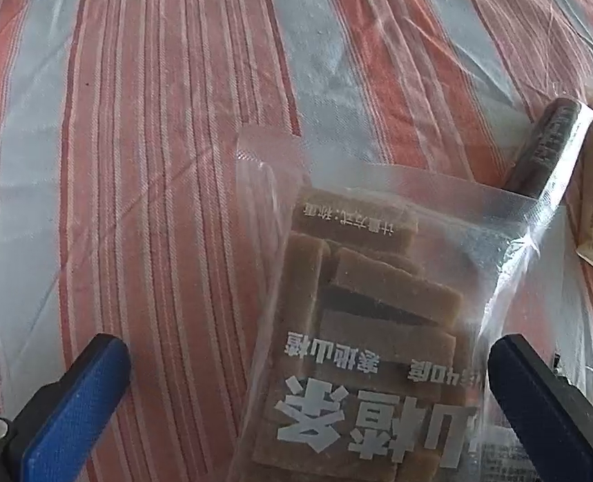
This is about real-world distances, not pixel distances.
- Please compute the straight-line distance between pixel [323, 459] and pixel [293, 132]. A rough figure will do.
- About 4 in
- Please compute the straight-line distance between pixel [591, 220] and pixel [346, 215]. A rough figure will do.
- About 4 in
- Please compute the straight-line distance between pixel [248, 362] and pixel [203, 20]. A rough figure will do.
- About 5 in
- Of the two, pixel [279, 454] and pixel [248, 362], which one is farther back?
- Pixel [248, 362]
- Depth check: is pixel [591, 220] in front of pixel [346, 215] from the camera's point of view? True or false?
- False
